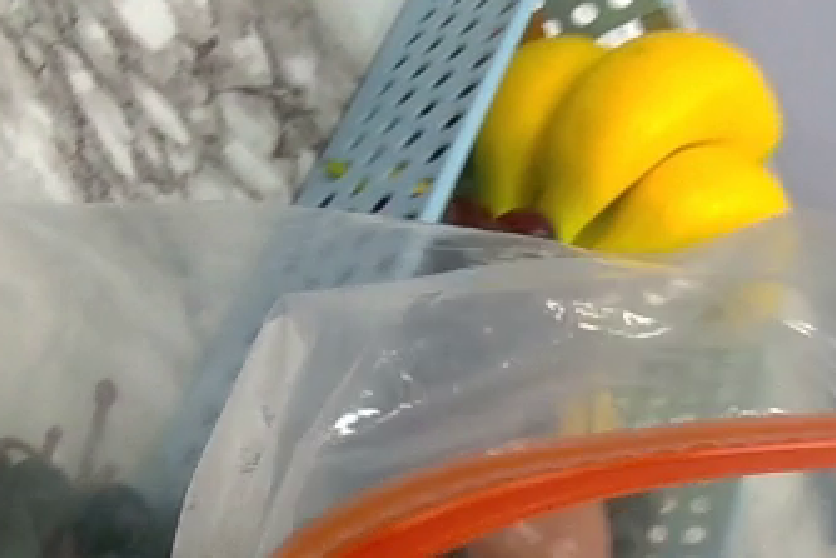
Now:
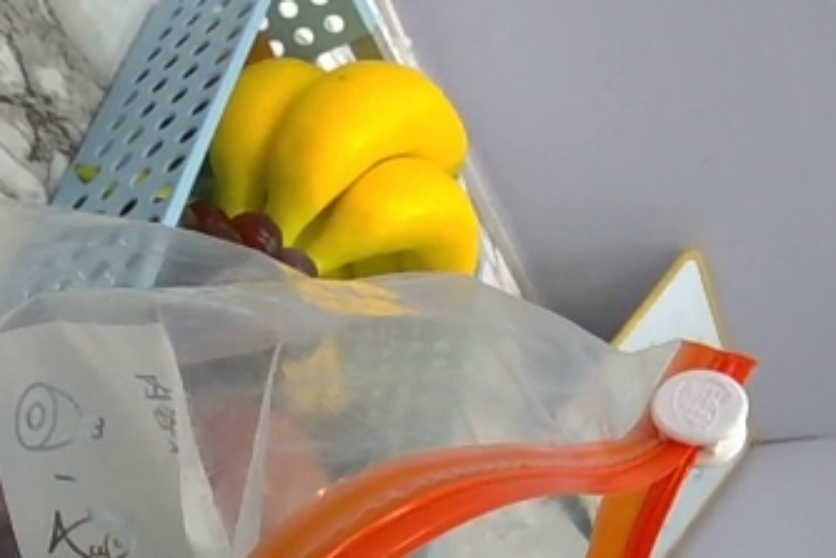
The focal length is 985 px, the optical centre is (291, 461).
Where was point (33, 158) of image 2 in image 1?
[278, 155]
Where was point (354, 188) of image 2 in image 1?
[645, 181]
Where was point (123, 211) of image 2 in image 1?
[376, 208]
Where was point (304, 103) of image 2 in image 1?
[587, 84]
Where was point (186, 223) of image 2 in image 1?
[448, 219]
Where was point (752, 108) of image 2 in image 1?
out of view
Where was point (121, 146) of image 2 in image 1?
[374, 138]
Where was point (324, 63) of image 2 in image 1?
[609, 41]
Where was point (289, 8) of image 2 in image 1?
out of view
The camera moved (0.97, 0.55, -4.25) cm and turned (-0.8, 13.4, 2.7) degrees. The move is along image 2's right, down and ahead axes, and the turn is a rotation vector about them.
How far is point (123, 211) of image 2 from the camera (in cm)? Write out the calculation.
Same point in image 1: (376, 208)
Lens distortion: small
Without the rotation = (376, 208) rotated by (0.8, -13.4, -2.7) degrees = (132, 193)
Parallax in y = 193 - 211 = -18 px
Pixels from centre = 193 - 461 = -268 px
Depth = (focal length · move down - pixels from centre · move ahead) / parallax = (985 · 0.55 - (-268) · (-4.25)) / (-18) = (541.75 - 1139) / (-18) = -597.25 / (-18) = 33.2 cm
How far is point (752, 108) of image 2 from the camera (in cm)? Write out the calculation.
Same point in image 1: out of view, so can't triangulate
Estimated depth ≈ 70.5 cm
